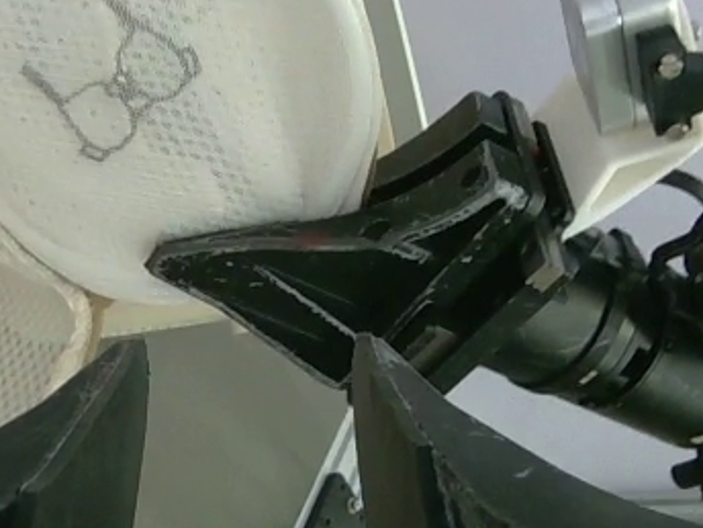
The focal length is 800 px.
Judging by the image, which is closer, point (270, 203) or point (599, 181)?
point (599, 181)

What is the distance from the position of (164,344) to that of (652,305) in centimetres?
38.5

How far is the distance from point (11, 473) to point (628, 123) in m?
0.192

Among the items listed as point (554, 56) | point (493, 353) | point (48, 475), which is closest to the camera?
point (48, 475)

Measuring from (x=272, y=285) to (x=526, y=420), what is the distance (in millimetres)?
708

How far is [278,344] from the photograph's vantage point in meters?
0.280

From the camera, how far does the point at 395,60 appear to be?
1.895ft

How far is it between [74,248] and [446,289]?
0.427 feet

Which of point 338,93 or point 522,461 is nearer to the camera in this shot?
point 522,461

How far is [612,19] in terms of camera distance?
211 millimetres

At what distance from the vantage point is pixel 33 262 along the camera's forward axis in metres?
0.287

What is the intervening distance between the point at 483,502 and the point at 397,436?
27mm

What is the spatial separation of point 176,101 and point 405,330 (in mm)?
102

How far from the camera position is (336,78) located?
229 millimetres

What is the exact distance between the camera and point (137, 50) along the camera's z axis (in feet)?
0.747

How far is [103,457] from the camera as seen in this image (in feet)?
0.339

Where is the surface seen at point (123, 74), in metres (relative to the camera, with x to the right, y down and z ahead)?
(-0.069, -0.057, 0.233)

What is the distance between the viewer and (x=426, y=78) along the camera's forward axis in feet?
2.406

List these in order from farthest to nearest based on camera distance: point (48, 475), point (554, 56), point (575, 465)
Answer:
1. point (575, 465)
2. point (554, 56)
3. point (48, 475)

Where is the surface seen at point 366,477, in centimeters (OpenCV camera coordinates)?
(0.2, 3.4, 13.0)

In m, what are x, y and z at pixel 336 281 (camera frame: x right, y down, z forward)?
(-0.006, 0.006, 0.261)

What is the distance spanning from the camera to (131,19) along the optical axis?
222 millimetres

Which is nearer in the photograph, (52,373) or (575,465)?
(52,373)
